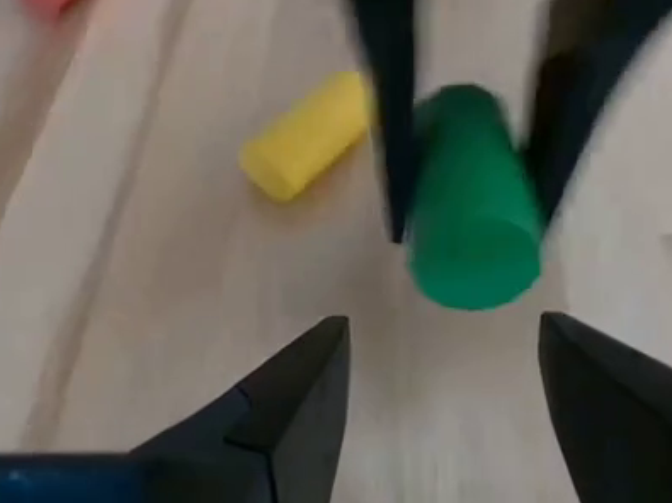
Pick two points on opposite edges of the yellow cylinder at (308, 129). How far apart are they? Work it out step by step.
Actual span ≈ 2.6 cm
Opposite edges: (293, 111), (332, 160)
Apparent span = √((332 − 293)² + (160 − 111)²) = 63 px
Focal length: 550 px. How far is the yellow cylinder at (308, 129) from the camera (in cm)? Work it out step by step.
Distance = focal length × actual span / apparent span = 550 × 2.6 / 63 = 22.7 cm
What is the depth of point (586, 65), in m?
0.13
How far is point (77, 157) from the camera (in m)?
0.24
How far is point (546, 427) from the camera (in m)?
0.20
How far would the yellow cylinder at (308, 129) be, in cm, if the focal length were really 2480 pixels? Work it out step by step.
Distance = focal length × actual span / apparent span = 2480 × 2.6 / 63 = 102.3 cm
